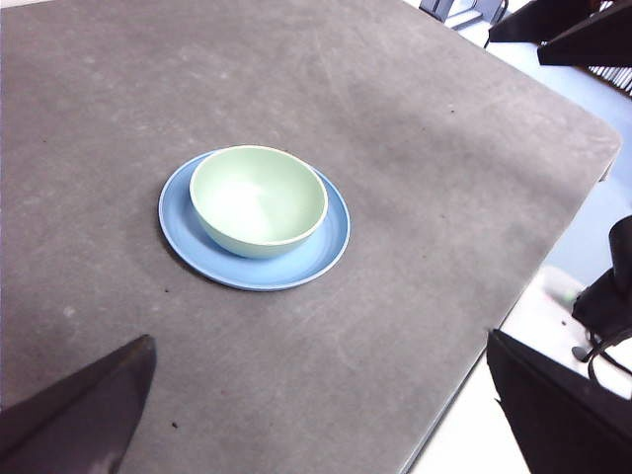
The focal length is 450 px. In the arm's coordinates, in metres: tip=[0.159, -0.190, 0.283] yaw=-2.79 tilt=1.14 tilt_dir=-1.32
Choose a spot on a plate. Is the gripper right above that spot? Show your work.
Plate: pixel (316, 251)
Where the gripper would land: below the image
Gap right in the image ≈ 0.041 m
Gap up in the image ≈ 0.260 m
Image right, in the arm's axes = (cos(yaw), sin(yaw)) = (cos(-2.79), sin(-2.79)) = (-0.939, -0.344)
Image up, in the arm's axes = (-sin(yaw), cos(yaw)) = (0.344, -0.939)
Move = gap right * image right + gap up * image up = 0.041 * (-0.939, -0.344) + 0.260 * (0.344, -0.939) = (0.051, -0.258) m
Target = tip + move = (0.159, -0.190) + (0.051, -0.258) = (0.210, -0.448) m
Length of the move = sqrt(0.051^2 + (-0.258)^2) = 0.263 m
Lined up (within 0.02 m)? 0.263 >= 0.02, so no
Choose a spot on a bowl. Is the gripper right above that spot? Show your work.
Bowl: pixel (259, 197)
Where the gripper would land: below the image
Gap right in the image ≈ -0.028 m
Gap up in the image ≈ 0.325 m
Image right, in the arm's axes = (cos(yaw), sin(yaw)) = (cos(-2.79), sin(-2.79)) = (-0.939, -0.344)
Image up, in the arm's axes = (-sin(yaw), cos(yaw)) = (0.344, -0.939)
Move = gap right * image right + gap up * image up = -0.028 * (-0.939, -0.344) + 0.325 * (0.344, -0.939) = (0.138, -0.296) m
Target = tip + move = (0.159, -0.190) + (0.138, -0.296) = (0.297, -0.486) m
Length of the move = sqrt(0.138^2 + (-0.296)^2) = 0.327 m
Lined up (within 0.02 m)? 0.327 >= 0.02, so no
